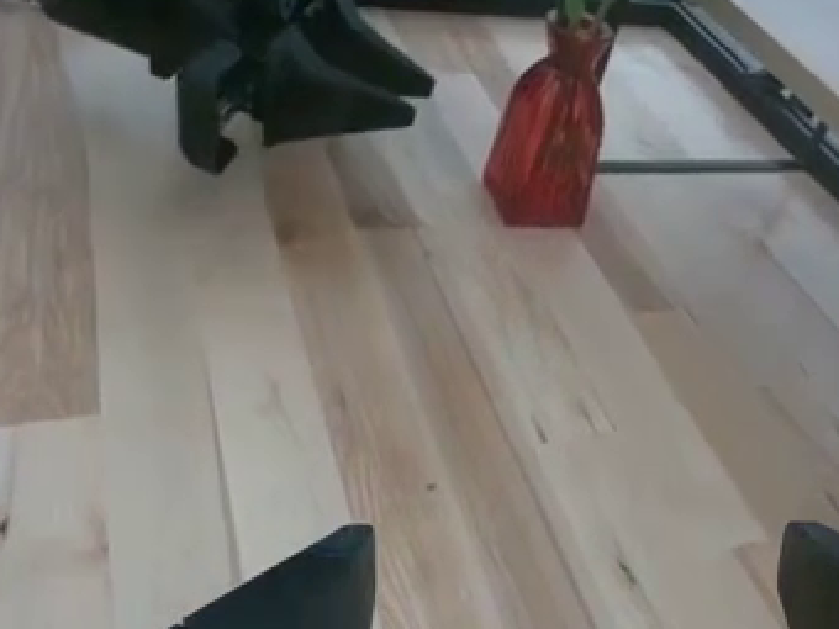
Q: From this photo, how wide is the red vase? I need it in inches.
A: ~2.2 inches
Q: longest dimension the red vase
I need it in inches.
A: ~4.3 inches
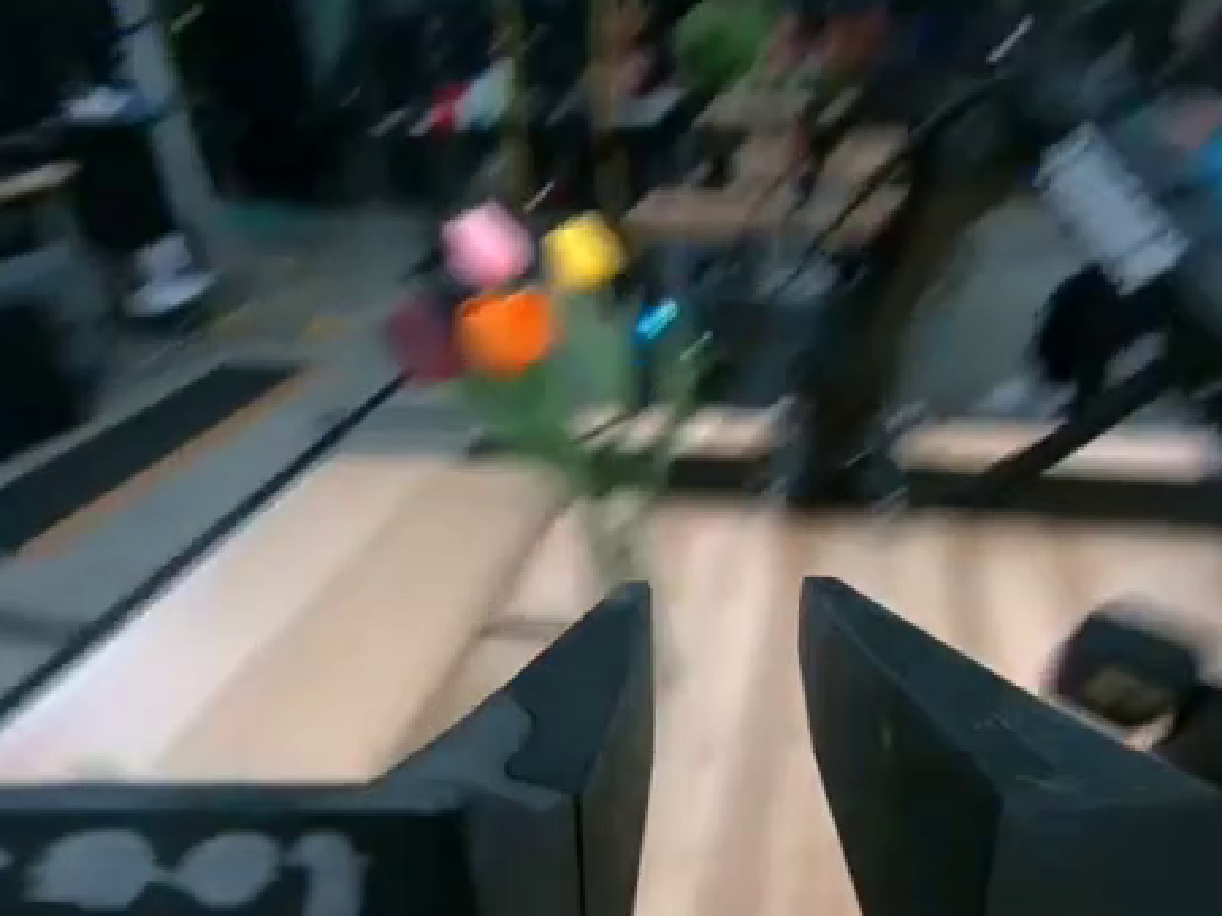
Q: From this photo, how wide is the bloom at (505, 323)? I need it in inches.
A: ~2.0 inches
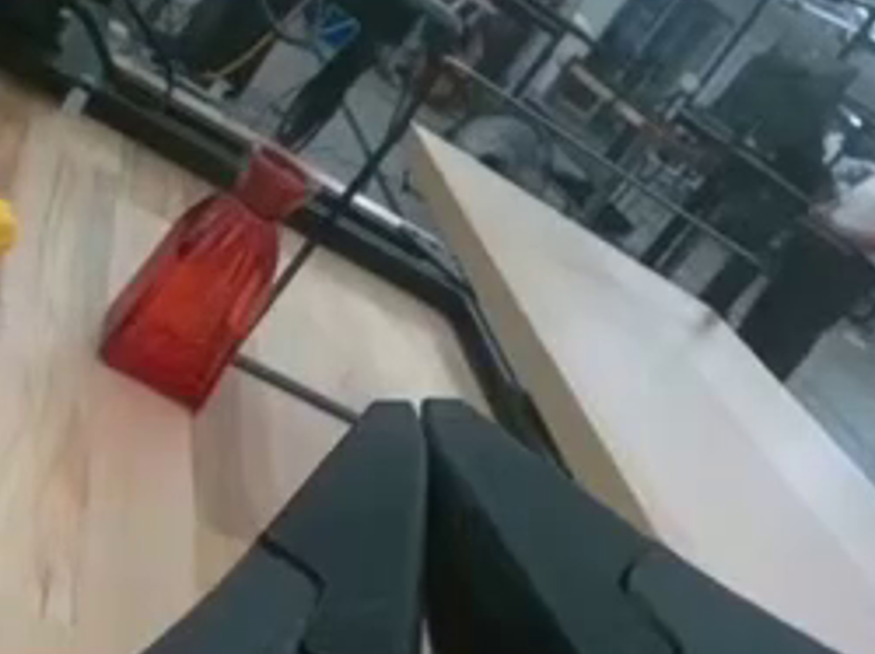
Q: From this photo, how wide is the vase? I need it in inches.
A: ~2.1 inches
